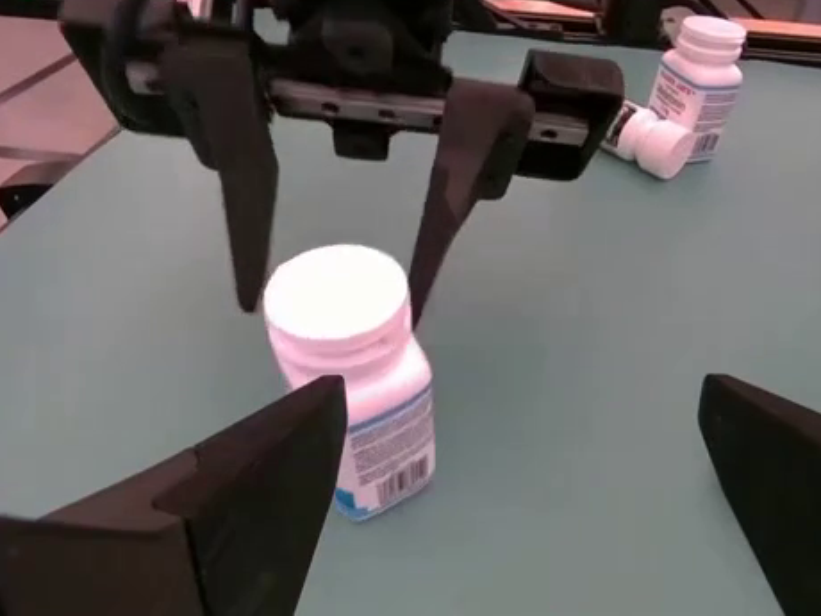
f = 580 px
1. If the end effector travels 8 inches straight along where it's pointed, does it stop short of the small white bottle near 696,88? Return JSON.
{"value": true}
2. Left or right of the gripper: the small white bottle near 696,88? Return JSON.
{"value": "right"}
